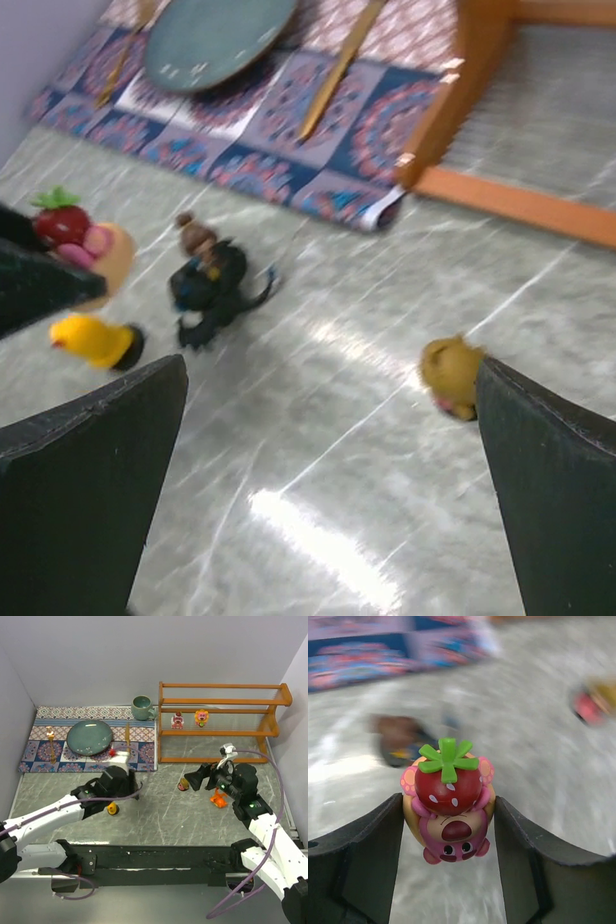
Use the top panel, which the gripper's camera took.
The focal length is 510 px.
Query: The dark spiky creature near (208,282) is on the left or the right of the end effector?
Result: From the hand's current position, the dark spiky creature near (208,282) is to the left.
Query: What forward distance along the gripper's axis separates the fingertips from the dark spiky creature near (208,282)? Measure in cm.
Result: The forward offset of the dark spiky creature near (208,282) from the gripper's fingertips along the tool axis is 17.7 cm.
